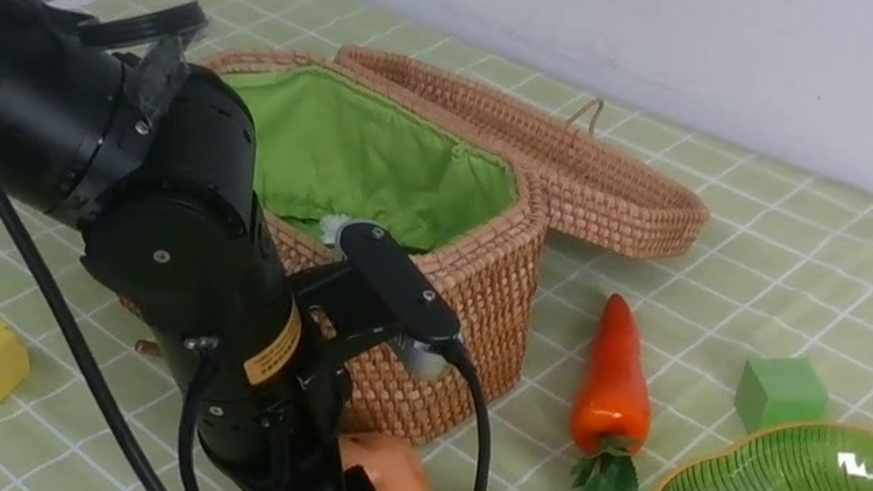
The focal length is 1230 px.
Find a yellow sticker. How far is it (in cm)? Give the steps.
Pixel: (271, 359)
Edges: (250, 382), (300, 321)
Size in the image = sqrt((300 - 250)^2 + (382 - 321)^2) = 79 px
Physical size ≈ 3.1 cm
Depth = focal length * physical size / size in the image = 1230 * 3.1 / 79 = 48.3 cm
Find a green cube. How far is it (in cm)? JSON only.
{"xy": [778, 396], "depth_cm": 68.4}
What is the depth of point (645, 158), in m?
0.936
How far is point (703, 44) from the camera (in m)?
0.926
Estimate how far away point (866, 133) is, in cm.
87.0
